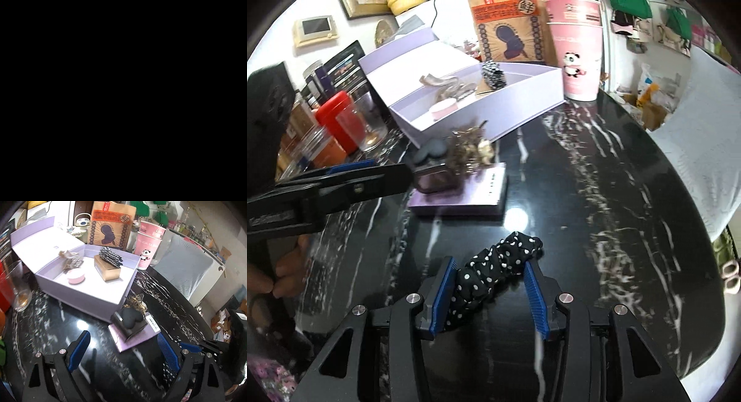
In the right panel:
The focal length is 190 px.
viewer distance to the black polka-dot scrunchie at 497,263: 11 centimeters
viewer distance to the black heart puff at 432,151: 15 centimeters
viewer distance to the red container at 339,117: 24 centimeters
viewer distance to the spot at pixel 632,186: 14 centimeters
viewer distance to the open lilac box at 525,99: 21 centimeters
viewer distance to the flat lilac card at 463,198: 16 centimeters
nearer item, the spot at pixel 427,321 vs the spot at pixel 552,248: the spot at pixel 427,321
